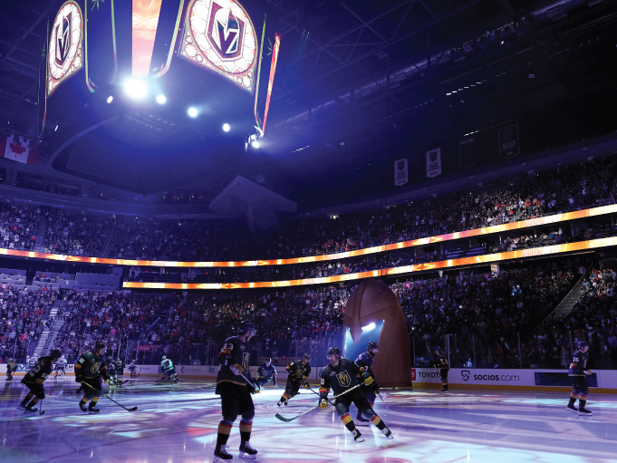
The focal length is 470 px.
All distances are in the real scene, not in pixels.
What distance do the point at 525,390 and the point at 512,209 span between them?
12.5 m

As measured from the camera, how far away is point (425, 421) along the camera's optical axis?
10.2m

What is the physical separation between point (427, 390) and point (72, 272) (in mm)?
33820

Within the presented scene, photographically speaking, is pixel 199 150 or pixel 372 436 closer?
pixel 372 436

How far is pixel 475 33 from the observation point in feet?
62.2

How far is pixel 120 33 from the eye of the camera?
921 centimetres

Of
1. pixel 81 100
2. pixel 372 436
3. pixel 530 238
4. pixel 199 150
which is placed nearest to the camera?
pixel 372 436

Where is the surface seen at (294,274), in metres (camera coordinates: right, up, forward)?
(-1.21, -3.71, 40.28)

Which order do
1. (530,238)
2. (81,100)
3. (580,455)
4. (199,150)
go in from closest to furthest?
(580,455), (81,100), (199,150), (530,238)

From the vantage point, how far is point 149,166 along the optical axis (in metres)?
12.8

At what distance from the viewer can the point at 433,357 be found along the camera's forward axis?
73.8 ft

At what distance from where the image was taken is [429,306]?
91.3 ft

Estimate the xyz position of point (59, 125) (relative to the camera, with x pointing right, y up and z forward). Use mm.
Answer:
(-5645, 2402, 10842)

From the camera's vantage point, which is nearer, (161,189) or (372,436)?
(372,436)

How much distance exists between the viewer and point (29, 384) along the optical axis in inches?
437

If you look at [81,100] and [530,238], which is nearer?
[81,100]

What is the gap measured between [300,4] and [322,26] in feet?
6.03

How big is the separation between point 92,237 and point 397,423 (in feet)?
125

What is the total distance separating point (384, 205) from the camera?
3640 centimetres

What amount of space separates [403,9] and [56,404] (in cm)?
1878

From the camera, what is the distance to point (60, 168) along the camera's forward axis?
39.2ft

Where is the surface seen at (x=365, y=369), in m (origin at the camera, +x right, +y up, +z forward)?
(1.02, -2.46, 8.42)

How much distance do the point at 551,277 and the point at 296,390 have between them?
1737cm
